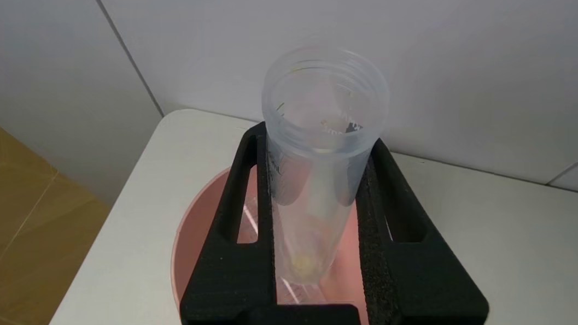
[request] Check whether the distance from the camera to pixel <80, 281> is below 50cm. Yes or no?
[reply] Yes.
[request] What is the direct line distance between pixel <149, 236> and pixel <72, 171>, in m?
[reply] 0.568
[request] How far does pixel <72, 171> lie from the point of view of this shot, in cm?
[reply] 76.2
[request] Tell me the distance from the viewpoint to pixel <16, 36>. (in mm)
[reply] 330
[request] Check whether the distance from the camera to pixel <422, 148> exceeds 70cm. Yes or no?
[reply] No.
